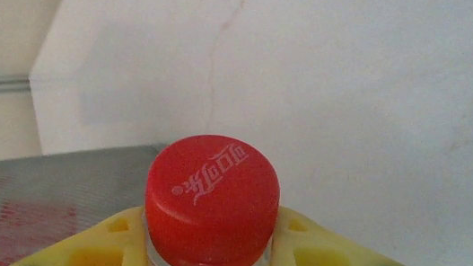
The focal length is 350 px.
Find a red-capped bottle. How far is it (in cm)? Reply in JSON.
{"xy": [212, 190], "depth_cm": 7.4}
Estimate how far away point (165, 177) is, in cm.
7.6
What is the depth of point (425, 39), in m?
0.157
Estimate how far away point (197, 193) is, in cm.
7.3
